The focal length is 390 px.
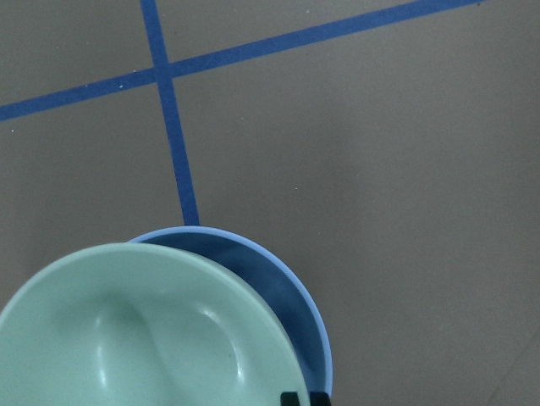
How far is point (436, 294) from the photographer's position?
0.750 ft

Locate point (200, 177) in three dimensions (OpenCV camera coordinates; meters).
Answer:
(-0.043, -0.016, 0.243)

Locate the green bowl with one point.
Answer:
(143, 339)

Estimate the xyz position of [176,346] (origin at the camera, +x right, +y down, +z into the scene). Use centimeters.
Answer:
(-4.8, 7.4, 20.2)

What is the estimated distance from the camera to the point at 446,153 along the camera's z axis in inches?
9.06

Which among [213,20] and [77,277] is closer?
[77,277]

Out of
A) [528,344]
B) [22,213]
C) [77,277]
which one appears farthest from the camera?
[22,213]

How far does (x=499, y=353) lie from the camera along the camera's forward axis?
0.737 ft

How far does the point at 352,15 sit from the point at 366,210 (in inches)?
4.68

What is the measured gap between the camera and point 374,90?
9.25 inches

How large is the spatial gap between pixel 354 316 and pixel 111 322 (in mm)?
135

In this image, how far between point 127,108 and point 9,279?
135mm

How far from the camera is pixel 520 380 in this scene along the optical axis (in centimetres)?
22.3

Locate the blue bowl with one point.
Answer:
(292, 287)

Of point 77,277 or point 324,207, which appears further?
point 324,207

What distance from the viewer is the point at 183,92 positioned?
24.6 cm

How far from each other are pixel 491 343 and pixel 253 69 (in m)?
0.215

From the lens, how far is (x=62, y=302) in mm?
180

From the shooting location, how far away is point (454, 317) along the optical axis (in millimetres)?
227
